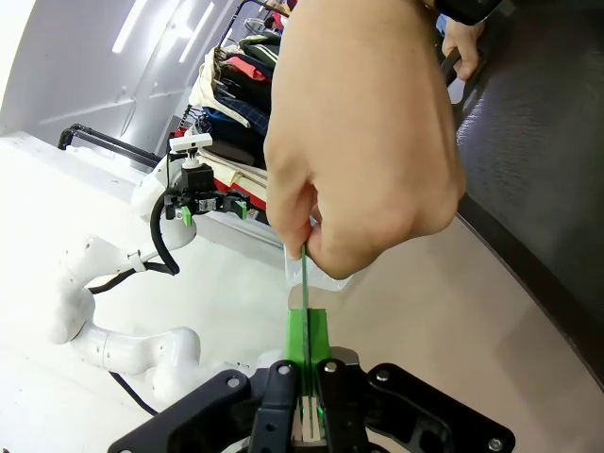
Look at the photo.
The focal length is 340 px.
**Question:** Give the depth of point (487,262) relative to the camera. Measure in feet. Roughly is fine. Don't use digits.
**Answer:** One foot.

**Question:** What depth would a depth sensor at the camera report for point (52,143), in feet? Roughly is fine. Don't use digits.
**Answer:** Seven feet.

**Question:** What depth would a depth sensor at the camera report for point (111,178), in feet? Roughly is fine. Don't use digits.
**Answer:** Six feet.

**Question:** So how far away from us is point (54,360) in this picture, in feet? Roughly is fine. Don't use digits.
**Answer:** Seven feet.

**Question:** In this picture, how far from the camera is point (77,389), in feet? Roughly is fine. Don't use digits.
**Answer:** Seven feet.

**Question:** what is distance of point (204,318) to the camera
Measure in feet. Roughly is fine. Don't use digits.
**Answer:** Seven feet.

